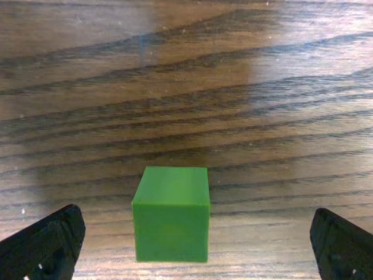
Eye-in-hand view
[request] how far left right up down to get on the green cube at (171, 214)
Report lengths in cm. Answer in JSON. Use signs: + is right and down.
[reply] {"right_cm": -0.8, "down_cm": -1.3}
[request] Looking at this photo, what's the depth of the green cube at (171, 214), in cm? Answer in JSON.
[reply] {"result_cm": 8.4}
